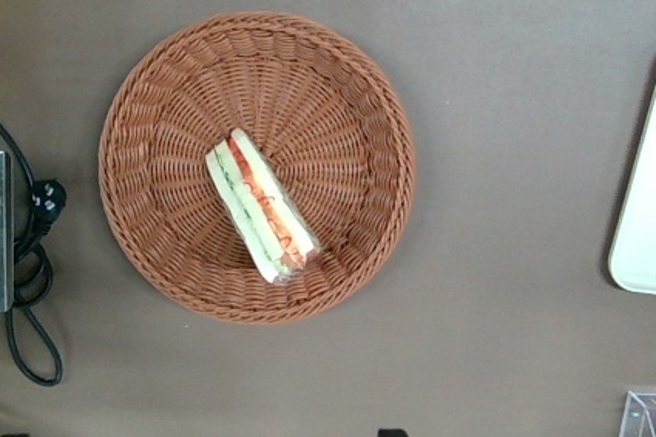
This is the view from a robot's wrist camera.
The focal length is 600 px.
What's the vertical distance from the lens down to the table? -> 60.0 cm
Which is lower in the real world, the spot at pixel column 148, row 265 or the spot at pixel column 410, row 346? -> the spot at pixel column 410, row 346
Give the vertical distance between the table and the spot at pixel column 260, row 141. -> 1.8 cm
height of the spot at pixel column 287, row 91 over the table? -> 1.6 cm
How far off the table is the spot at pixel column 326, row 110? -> 1.5 cm
